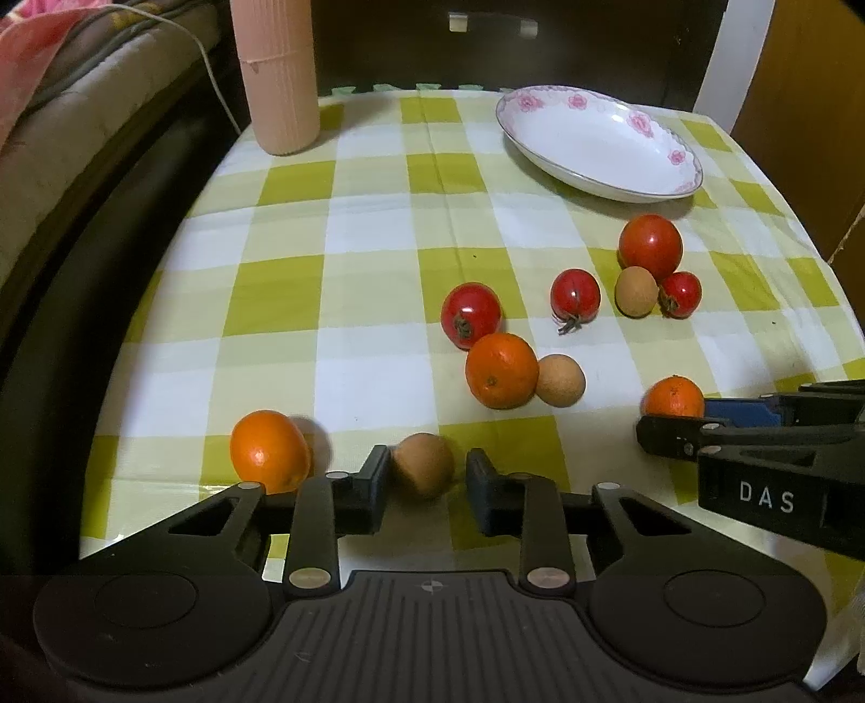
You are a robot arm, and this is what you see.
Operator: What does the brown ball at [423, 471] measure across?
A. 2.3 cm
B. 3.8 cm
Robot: A.
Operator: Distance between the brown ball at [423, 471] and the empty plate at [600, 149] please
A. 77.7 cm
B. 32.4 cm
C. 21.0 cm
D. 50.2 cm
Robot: B.
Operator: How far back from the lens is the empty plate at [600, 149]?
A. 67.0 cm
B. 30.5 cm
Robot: B.
